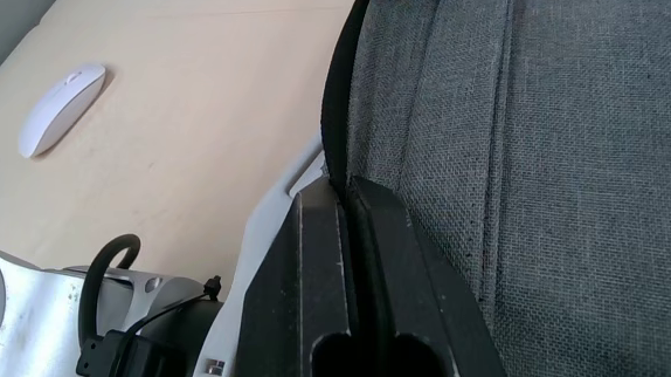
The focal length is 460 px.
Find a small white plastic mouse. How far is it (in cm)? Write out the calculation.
Position in the image: (64, 103)
Edges: (20, 152), (99, 65)
Size in pixels = √((99 − 20)² + (152 − 65)²) = 118 px
Actual size ≈ 11.3 cm
Depth = focal length × actual size ÷ size in pixels = 460 × 11.3 ÷ 118 = 44.1 cm
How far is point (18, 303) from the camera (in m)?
0.161
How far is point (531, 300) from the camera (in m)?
0.083
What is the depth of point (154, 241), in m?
0.294
